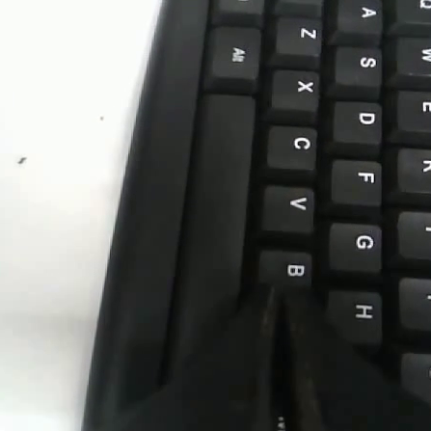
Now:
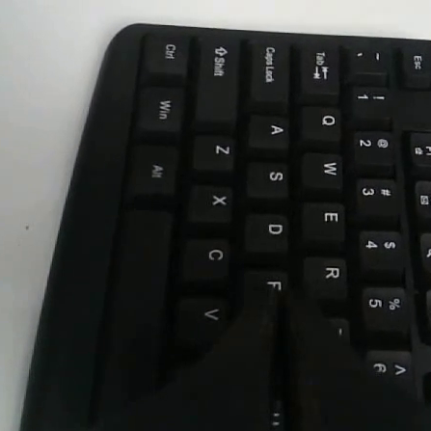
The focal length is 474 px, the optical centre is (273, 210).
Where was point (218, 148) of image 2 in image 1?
[303, 31]
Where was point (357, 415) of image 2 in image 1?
on the gripper
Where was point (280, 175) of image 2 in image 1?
[372, 61]
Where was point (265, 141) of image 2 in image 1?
[356, 25]
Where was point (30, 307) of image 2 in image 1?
[106, 197]
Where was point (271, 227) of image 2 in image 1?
[362, 116]
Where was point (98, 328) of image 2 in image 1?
[179, 213]
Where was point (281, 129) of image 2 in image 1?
[373, 12]
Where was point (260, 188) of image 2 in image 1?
[350, 75]
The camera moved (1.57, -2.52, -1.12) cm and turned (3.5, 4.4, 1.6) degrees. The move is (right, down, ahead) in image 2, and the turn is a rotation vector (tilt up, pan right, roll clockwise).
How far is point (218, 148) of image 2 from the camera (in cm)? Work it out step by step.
In image 1: (303, 31)
Lens distortion: small
With the camera's turn undone = (303, 31) rotated by (-3.5, -4.4, -1.6) degrees = (262, 63)
Shift in y = 63 - 148 = -85 px
Pixels from centre = 63 - 210 = -147 px
Depth = (focal length * move down - pixels from centre * move ahead) / shift = (474 * (-2.52) - (-147) * (-1.12)) / (-85) = (-1194.48 - 164.64) / (-85) = -1359.12 / (-85) = 16.0 cm
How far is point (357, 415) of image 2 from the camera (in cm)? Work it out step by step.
In image 1: it moves with the camera, so can't triangulate
Depth by eye ~ 6.1 cm
